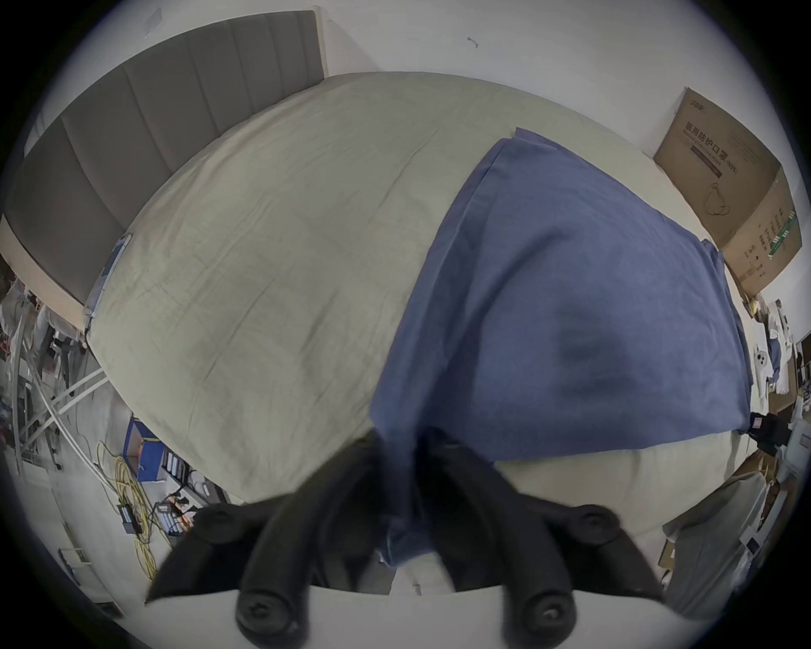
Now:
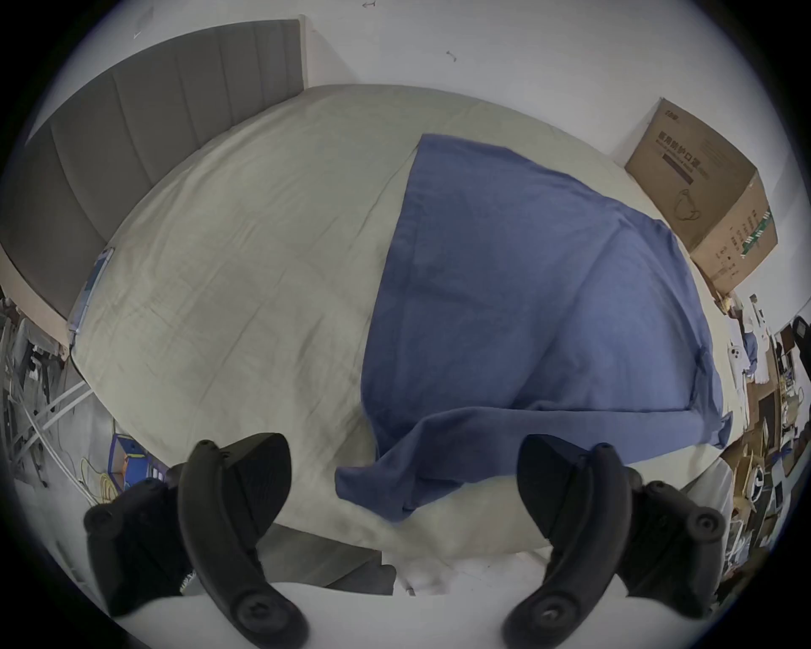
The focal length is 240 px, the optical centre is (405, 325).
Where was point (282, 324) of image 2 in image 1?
[293, 299]
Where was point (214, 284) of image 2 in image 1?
[227, 260]
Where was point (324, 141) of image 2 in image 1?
[345, 122]
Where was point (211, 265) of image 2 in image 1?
[225, 242]
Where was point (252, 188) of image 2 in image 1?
[270, 167]
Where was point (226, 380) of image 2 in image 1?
[231, 358]
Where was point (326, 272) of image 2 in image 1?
[343, 245]
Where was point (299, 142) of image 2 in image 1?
[319, 124]
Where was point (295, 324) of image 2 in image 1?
[307, 299]
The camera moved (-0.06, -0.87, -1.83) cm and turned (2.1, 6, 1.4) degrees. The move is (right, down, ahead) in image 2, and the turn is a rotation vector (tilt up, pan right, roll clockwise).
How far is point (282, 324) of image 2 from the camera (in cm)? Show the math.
In image 1: (293, 299)
Lens distortion: too large to triangulate
Depth by eye ≈ 15.3 cm
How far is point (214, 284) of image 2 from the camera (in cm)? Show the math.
In image 1: (227, 260)
Lens distortion: too large to triangulate
Depth by eye ≈ 16.2 cm
